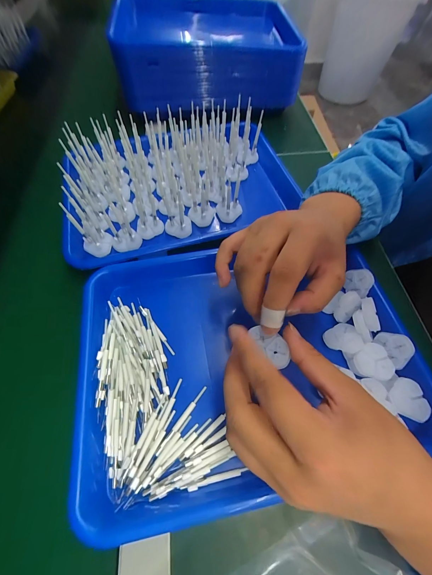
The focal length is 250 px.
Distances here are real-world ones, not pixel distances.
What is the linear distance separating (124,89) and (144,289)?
1.282ft

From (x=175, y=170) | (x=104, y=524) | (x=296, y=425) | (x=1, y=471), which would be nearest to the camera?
(x=296, y=425)

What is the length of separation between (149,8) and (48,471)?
3.468 ft

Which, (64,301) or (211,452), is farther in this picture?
(64,301)

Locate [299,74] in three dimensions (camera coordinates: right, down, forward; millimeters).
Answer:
(152, -390, 455)

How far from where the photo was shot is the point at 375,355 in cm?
25.0

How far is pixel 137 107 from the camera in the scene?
18.95 inches

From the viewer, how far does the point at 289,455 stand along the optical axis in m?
0.14

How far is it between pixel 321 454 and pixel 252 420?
43 millimetres

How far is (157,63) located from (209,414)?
514 mm

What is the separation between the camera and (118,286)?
0.983ft

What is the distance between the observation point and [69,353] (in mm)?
713

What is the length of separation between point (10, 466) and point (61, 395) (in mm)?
172

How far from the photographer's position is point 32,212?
612mm

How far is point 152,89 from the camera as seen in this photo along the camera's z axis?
1.443 feet

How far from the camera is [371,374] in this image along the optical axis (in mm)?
242

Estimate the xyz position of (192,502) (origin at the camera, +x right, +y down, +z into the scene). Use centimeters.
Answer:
(-1.9, 17.4, 19.5)

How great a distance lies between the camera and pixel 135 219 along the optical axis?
361mm

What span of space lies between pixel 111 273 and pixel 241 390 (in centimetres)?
20.5

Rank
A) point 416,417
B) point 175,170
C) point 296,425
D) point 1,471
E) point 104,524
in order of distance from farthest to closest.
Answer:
point 1,471
point 175,170
point 416,417
point 104,524
point 296,425

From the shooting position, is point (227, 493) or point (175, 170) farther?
point (175, 170)

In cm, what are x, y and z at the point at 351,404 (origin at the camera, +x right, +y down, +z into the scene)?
(8.6, 7.5, 15.5)

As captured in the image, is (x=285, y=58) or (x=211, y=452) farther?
(x=285, y=58)
